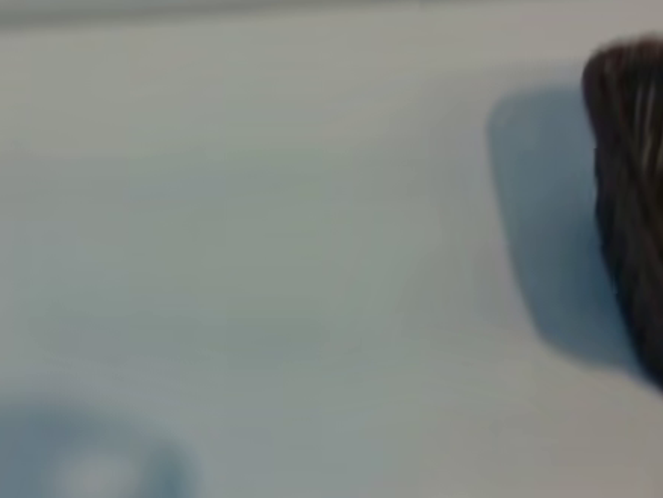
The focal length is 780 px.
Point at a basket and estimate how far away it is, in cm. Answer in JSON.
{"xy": [656, 212], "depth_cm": 37.9}
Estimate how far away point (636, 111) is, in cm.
43.9
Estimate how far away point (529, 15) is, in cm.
55.3
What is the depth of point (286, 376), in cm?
39.8
